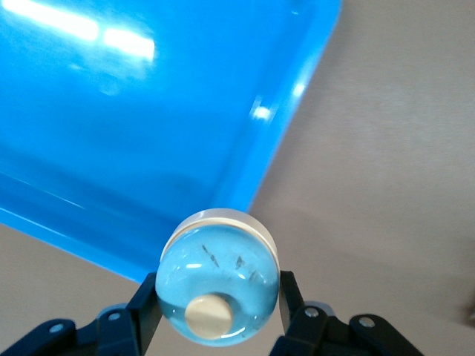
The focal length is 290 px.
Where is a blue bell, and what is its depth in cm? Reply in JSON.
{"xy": [217, 287], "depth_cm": 11.9}
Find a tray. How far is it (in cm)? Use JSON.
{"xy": [134, 147], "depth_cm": 23.4}
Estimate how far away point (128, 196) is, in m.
0.24
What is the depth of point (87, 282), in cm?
26.7
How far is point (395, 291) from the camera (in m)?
0.25
